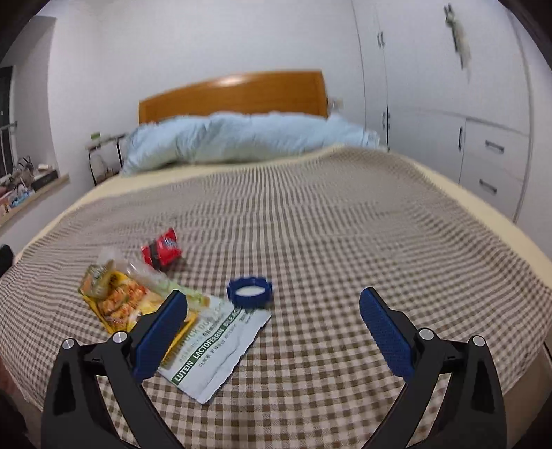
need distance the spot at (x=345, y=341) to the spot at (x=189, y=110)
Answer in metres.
Estimated: 2.046 metres.
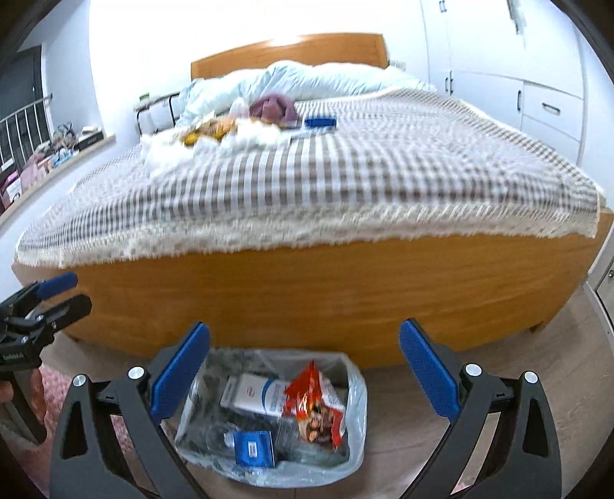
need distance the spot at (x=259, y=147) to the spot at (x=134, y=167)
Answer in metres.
Estimated: 0.281 metres.
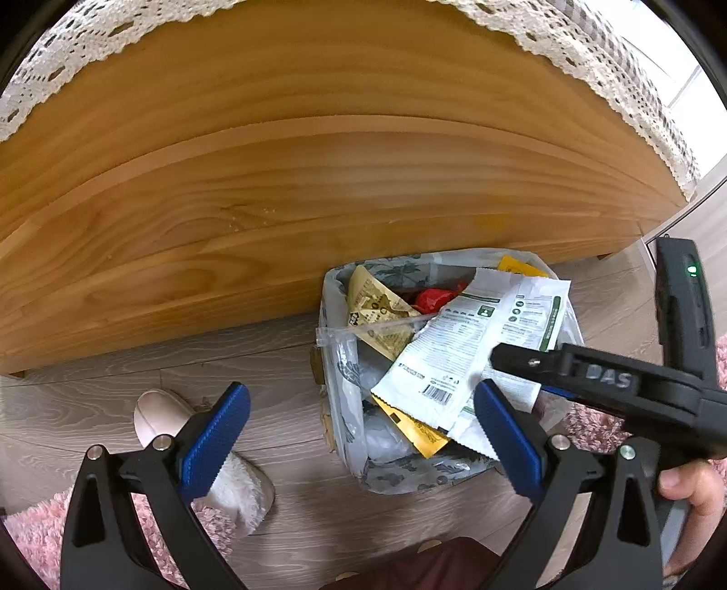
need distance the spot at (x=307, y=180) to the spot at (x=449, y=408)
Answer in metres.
Estimated: 0.181 metres.
